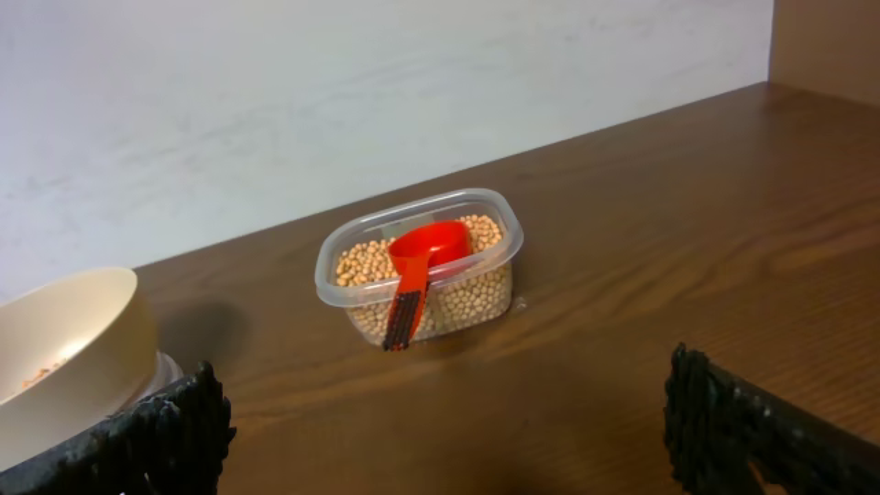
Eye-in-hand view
How far to go forward till I'm level with the bowl near 77,325?
[A] 129 mm
[B] 439 mm
[C] 811 mm
[D] 238 mm

D

Compute the distance between the fingertips and the red plastic scoop near 435,245.
[A] 553 mm
[B] 261 mm

B

Tell me whether the bowl near 77,325 sits left of the fingers.
[A] No
[B] Yes

B

